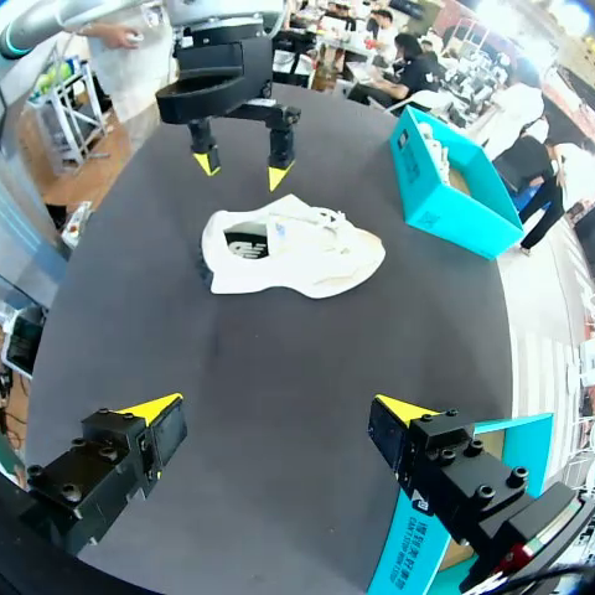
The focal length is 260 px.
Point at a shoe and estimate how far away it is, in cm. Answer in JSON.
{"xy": [293, 254], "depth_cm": 31.7}
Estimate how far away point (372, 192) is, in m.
0.521
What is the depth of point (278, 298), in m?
0.402
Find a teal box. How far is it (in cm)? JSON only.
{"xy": [454, 174], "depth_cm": 62.0}
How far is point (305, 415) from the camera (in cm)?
34.6
